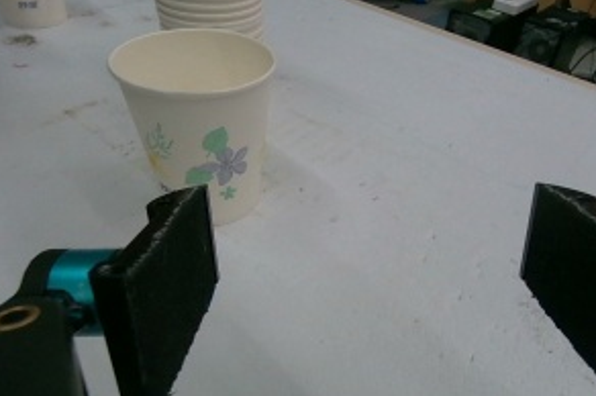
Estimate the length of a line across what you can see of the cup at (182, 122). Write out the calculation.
Physical span ≈ 6.0 cm
Opposite edges: (133, 117), (267, 132)
Span in pixels = √((267 - 133)² + (132 - 117)²) = 135 px
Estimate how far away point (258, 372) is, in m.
0.178
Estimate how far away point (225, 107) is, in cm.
18.9
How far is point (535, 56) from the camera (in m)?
1.578
